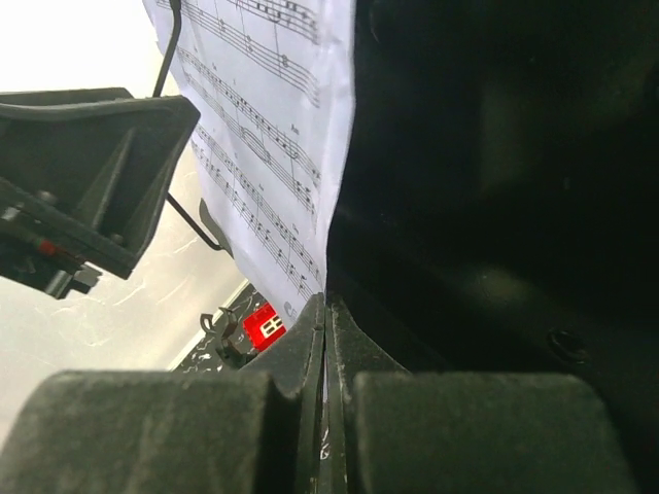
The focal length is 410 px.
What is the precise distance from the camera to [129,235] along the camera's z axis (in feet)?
0.549

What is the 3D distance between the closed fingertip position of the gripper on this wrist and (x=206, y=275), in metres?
0.692

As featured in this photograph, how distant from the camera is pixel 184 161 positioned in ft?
2.254

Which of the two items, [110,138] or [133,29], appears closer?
[110,138]

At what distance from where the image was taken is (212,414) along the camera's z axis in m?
0.032

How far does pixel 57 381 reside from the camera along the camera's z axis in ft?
0.112

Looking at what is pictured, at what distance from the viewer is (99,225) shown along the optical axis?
152 millimetres

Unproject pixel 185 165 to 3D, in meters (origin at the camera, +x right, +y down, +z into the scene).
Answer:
(-0.247, -0.147, 0.691)

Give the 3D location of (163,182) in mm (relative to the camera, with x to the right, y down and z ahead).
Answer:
(-73, -30, 177)

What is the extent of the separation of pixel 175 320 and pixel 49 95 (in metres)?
0.639

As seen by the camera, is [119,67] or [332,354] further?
[119,67]

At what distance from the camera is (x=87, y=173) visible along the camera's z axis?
152 mm

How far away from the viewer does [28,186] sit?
0.135 metres

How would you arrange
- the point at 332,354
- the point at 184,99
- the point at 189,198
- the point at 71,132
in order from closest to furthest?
the point at 332,354 → the point at 71,132 → the point at 184,99 → the point at 189,198

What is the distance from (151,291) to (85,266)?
599mm

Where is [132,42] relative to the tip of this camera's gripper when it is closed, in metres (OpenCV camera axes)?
(-0.279, -0.316, 0.418)

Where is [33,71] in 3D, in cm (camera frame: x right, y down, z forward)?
(-36.4, -22.0, 49.0)

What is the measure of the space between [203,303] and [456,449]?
827 millimetres

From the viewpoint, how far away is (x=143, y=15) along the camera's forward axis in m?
0.567

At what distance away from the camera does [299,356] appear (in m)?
0.087

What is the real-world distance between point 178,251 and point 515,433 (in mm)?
755

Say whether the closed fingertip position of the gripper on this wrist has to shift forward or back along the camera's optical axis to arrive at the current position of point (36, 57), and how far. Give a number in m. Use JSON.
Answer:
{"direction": "forward", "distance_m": 0.338}

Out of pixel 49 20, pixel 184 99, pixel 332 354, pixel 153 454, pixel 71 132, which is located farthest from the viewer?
pixel 49 20

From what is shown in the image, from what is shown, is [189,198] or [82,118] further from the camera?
[189,198]

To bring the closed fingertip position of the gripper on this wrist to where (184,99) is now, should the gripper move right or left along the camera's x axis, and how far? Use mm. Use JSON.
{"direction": "left", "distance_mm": 64}

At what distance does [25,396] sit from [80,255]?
0.610 m

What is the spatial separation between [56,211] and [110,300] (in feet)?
1.931
